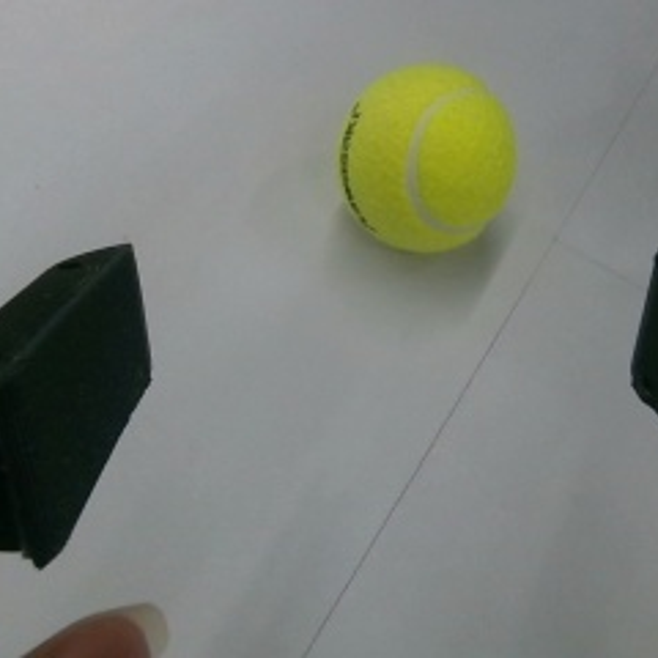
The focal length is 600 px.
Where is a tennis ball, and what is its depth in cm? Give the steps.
Location: (429, 138)
Edges: (427, 67), (427, 250)
Size in pixels = 250 - 67 = 183 px
Physical size ≈ 6.2 cm
Distance from the camera = focal length * physical size / size in pixels = 600 * 6.2 / 183 = 20.3 cm
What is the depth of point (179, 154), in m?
0.255
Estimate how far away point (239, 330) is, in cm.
21.8
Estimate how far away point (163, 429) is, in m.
0.198
